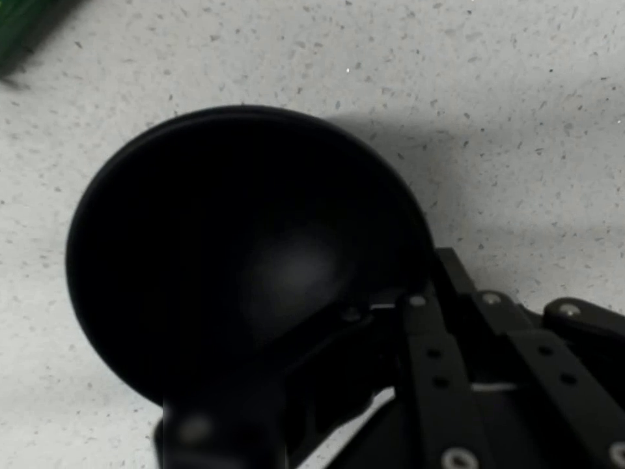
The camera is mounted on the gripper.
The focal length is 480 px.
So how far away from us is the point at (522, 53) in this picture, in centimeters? 18.8 cm.
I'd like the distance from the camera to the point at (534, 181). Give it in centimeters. 21.1 cm.
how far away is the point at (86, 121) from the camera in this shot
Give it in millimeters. 198 mm.
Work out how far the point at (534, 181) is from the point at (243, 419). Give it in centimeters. 17.7 cm.
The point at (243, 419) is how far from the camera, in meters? 0.089 m.
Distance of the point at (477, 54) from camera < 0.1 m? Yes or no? No.
